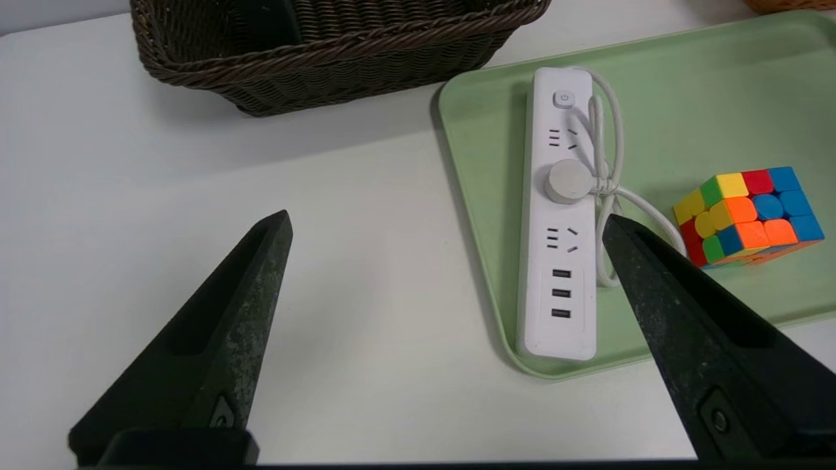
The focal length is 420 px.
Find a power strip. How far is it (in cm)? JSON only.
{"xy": [556, 315], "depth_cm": 28.5}
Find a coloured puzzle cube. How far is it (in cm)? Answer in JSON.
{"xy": [747, 220], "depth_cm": 27.7}
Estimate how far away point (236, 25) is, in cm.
40.5
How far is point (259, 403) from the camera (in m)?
0.303
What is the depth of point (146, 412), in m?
0.063
